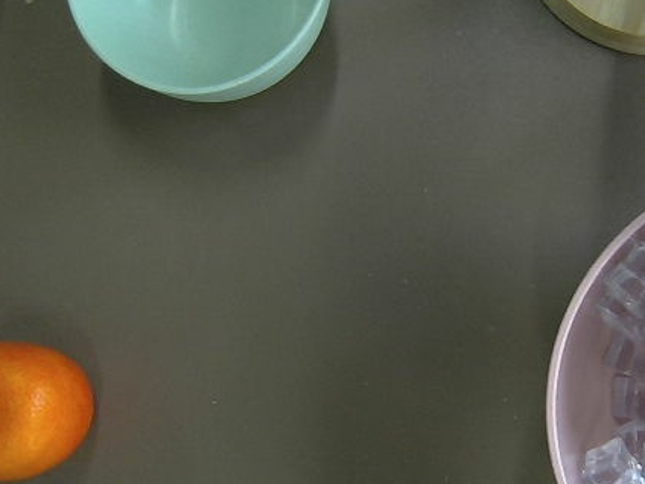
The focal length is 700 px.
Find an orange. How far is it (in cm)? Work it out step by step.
Location: (12, 404)
Opposite edges: (12, 341), (12, 480)
Span in pixels = 480 - 341 = 139 px
Physical span ~ 7.0 cm
Distance from the camera = focal length * physical span / span in pixels = 700 * 7.0 / 139 = 35.3 cm
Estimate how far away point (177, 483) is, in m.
0.39
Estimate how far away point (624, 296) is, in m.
0.31
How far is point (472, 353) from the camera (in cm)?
37.6
